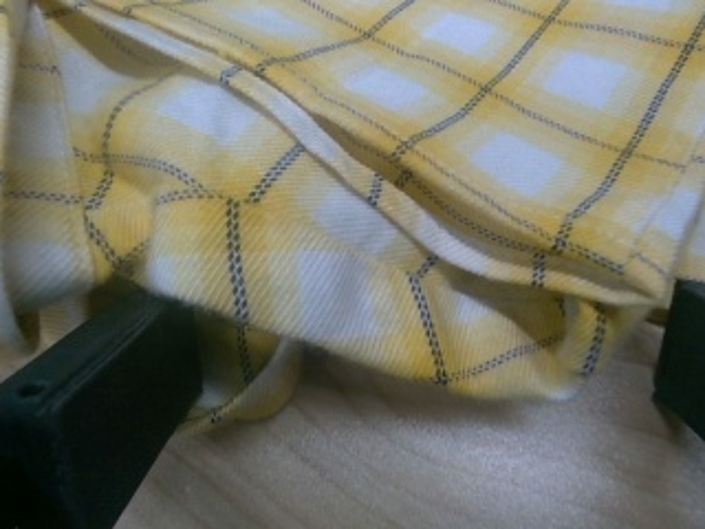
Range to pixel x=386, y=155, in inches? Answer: Roughly 3.3 inches.
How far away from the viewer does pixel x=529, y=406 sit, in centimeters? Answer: Maybe 9.0 centimeters.
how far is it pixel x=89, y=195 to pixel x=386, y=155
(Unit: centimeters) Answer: About 5.0 centimeters apart.
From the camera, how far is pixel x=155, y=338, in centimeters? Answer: I'd estimate 7.3 centimeters.
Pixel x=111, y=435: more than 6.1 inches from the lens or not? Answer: No
